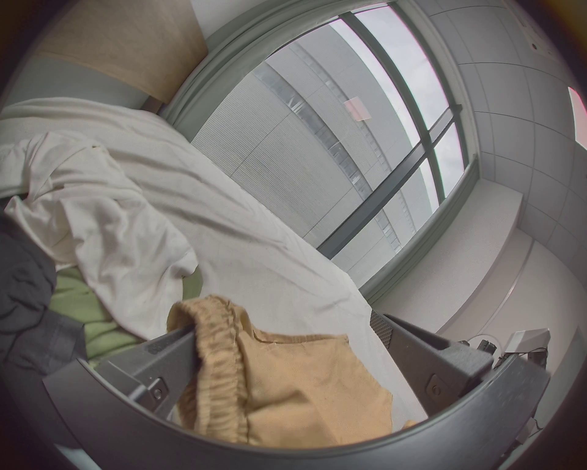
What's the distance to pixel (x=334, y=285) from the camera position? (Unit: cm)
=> 75.0 cm
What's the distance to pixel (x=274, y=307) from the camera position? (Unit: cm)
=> 28.8 cm
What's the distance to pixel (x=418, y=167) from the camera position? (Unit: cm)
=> 119.7 cm
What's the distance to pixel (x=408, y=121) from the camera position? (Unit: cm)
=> 109.9 cm
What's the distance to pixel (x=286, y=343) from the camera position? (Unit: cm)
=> 23.2 cm
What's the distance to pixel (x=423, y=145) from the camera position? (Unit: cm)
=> 117.9 cm
